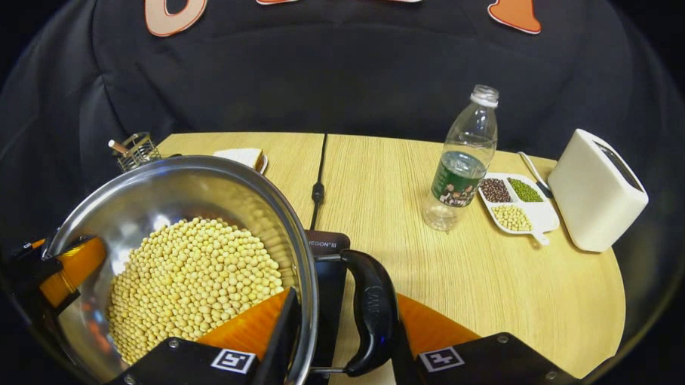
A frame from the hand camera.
In this photo, does the point at 374,322 lie less than 6.8 centimeters from the point the shot was taken from?
1: Yes
2: No
2: No
In this photo, does the point at 407,103 lie less than 30 centimeters from the point the shot was taken from?
1: No
2: Yes
1: No
In this photo, does the point at 498,148 lie less than 97 centimeters from the point the shot was taken from?
1: Yes
2: No
1: Yes
In this photo, does the point at 270,84 lie less than 20 centimeters from the point the shot was taken from?
1: No
2: Yes
1: No
